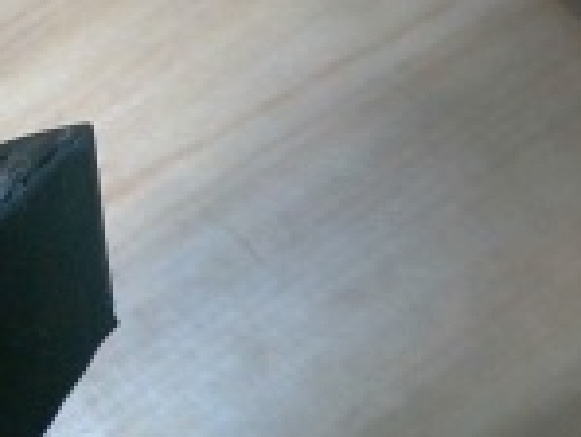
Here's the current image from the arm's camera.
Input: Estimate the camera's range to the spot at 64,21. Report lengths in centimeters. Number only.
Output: 18.7
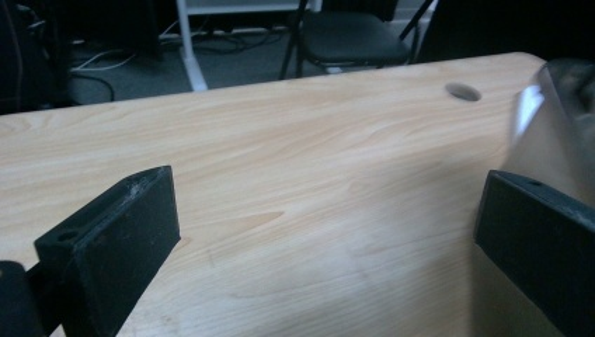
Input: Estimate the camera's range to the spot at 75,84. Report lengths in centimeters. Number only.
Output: 142.6
